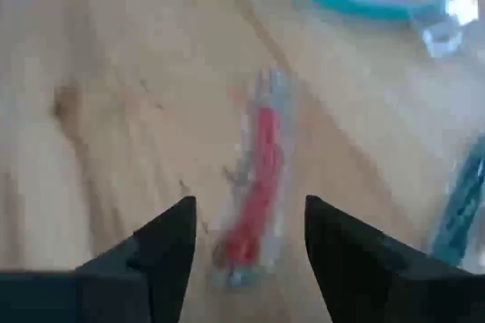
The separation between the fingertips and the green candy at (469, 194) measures 4.2 inches.
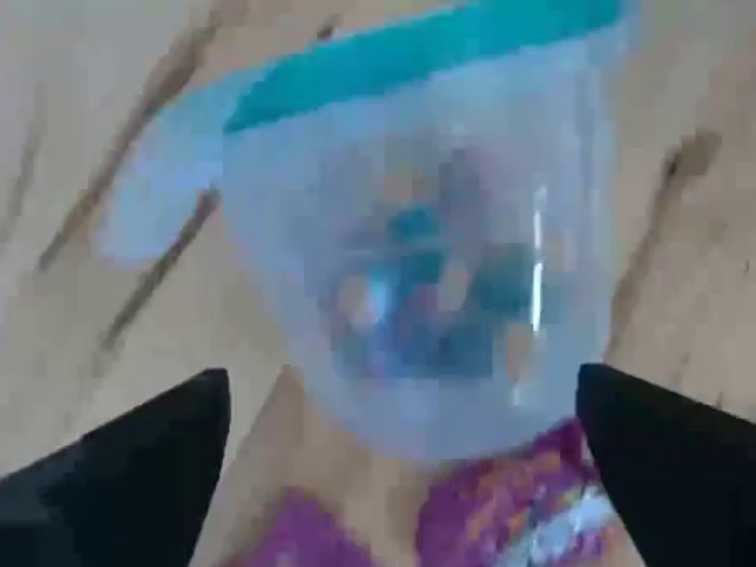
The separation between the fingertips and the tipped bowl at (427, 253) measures 3.1 inches.
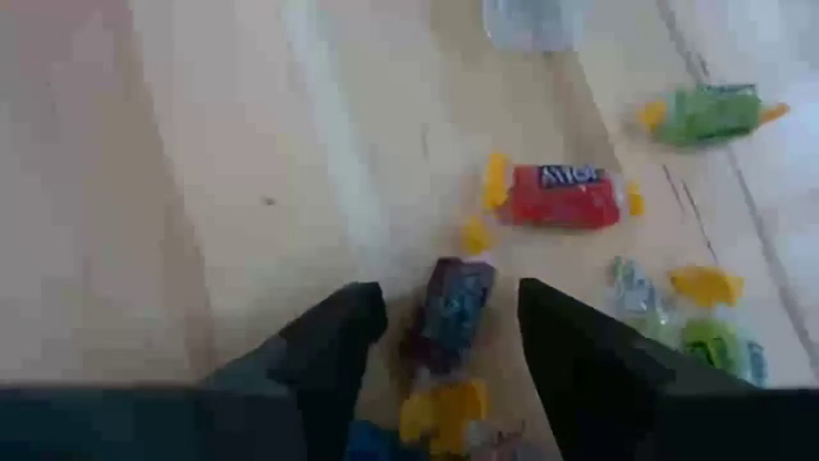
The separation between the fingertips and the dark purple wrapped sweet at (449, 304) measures 0.2 inches.
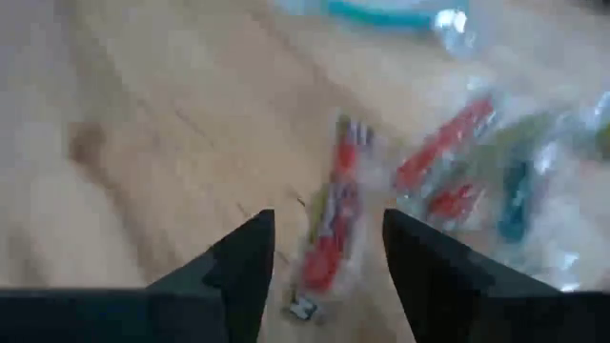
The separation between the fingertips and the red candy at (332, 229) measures 0.4 inches.
